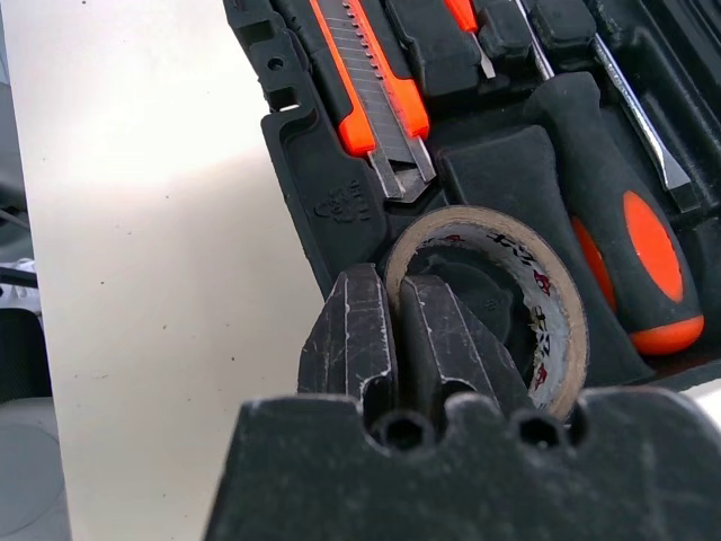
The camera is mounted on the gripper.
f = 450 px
**Question:** Find the depth of the grey tape roll @ (496, 294). Give it in cm.
**Answer:** 12.9 cm

**Question:** I'm trying to tell which is farther from the camera, pixel (246, 200) or pixel (370, 480).
**Answer:** Pixel (246, 200)

**Question:** Say which is more distant from the camera: pixel (183, 250) or pixel (649, 289).
**Answer:** Pixel (183, 250)

**Question:** Now determine: pixel (145, 105) or pixel (677, 282), which is farther from the camera?
**Answer:** Pixel (145, 105)

**Question:** Report the depth value at pixel (169, 267). Give it in cm.
**Answer:** 14.7 cm

